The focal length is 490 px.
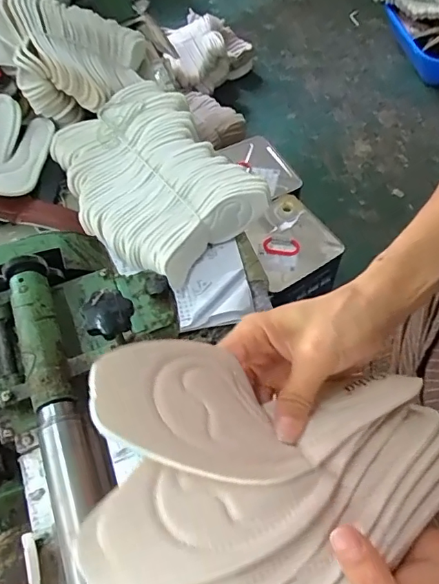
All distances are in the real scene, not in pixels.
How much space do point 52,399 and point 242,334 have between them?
0.187 m

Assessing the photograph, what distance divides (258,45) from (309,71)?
281mm

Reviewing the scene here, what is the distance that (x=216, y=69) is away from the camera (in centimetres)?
198.4

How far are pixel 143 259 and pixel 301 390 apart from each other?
49.7cm

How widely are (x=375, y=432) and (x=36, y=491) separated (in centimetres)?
28.1

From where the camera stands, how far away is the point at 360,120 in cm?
194.8

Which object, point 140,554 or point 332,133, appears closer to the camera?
point 140,554

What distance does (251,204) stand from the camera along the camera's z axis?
768mm

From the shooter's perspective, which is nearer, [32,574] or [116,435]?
[116,435]

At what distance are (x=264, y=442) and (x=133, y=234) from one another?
54.5 cm

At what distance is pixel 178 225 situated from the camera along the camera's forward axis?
0.745 metres

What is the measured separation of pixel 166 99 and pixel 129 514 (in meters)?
0.807

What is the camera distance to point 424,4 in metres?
1.925

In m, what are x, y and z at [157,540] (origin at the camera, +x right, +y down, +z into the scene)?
(-0.028, 0.114, 0.219)

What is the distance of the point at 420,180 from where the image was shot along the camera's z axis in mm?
1779

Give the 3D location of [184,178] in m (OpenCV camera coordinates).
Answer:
(-0.056, -0.181, 0.780)

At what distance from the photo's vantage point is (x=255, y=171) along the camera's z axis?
139.0cm

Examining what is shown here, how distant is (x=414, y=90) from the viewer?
2.001 metres

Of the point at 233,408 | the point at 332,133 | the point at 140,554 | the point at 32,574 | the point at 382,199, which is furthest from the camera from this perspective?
the point at 332,133

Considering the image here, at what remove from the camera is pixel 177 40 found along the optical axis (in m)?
1.988

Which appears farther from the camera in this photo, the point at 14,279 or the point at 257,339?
the point at 14,279

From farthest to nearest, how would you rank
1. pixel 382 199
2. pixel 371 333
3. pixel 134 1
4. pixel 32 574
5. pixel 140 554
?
pixel 382 199, pixel 134 1, pixel 32 574, pixel 371 333, pixel 140 554

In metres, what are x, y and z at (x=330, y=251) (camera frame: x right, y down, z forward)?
(0.274, -0.099, 1.205)
